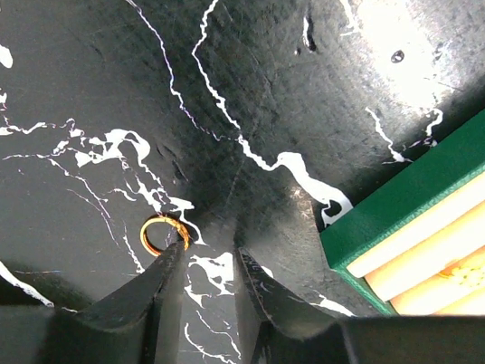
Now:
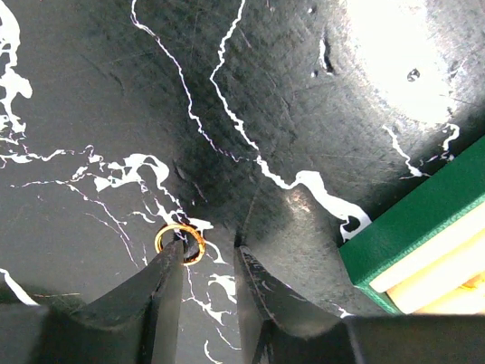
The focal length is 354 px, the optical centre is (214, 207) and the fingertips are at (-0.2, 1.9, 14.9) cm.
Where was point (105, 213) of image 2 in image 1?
[86, 189]
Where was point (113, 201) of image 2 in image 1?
[94, 177]
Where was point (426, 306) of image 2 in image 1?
[404, 293]
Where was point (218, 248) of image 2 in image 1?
[199, 229]
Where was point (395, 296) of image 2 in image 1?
[373, 282]
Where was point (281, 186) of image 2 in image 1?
[263, 168]
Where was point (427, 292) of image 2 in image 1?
[405, 279]
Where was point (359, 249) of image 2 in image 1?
[339, 234]
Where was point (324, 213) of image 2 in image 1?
[305, 196]
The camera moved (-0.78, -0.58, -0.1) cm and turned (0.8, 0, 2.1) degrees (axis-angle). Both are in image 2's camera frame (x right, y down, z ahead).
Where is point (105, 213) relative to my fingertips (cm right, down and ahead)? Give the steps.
Match in image 1: (86, 189)
Lens distortion: small
With the camera's turn undone = (86, 189) rotated by (-0.8, 0, -2.1) degrees = (86, 199)
Disparity in x = 86 - 105 = -19 px
Pixels from centre = 86 - 214 = -128 px
Depth = (focal length × move right - pixels from centre × move ahead) / disparity = (354 × (-0.78) - (-128) × (-0.1)) / (-19) = (-276.12 - 12.8) / (-19) = -288.92 / (-19) = 15.2 cm
Right of the camera = (x - centre x) × depth / focal length = (105 - 214) × 15.2 / 354 = -4.7 cm
Down from the camera = (y - centre y) × depth / focal length = (213 - 207) × 15.2 / 354 = 0.3 cm
Offset = (right, down, depth) - fingertips = (-4.7, 0.3, 15.2) - (-0.2, 1.9, 14.9) = (-4.5, -1.6, 0.3) cm
Between the fingers? maybe
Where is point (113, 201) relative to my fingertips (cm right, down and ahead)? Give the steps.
Match in image 1: (94, 177)
Lens distortion: small
With the camera's turn undone = (94, 177) rotated by (-0.8, 0, -2.1) degrees = (93, 186)
Disparity in x = 93 - 113 = -20 px
Pixels from centre = 93 - 214 = -121 px
Depth = (focal length × move right - pixels from centre × move ahead) / disparity = (354 × (-0.78) - (-121) × (-0.1)) / (-20) = (-276.12 - 12.1) / (-20) = -288.22 / (-20) = 14.4 cm
Right of the camera = (x - centre x) × depth / focal length = (113 - 214) × 14.4 / 354 = -4.1 cm
Down from the camera = (y - centre y) × depth / focal length = (201 - 207) × 14.4 / 354 = -0.2 cm
Offset = (right, down, depth) - fingertips = (-4.1, -0.2, 14.4) - (-0.2, 1.9, 14.9) = (-3.9, -2.1, -0.5) cm
Between the fingers? maybe
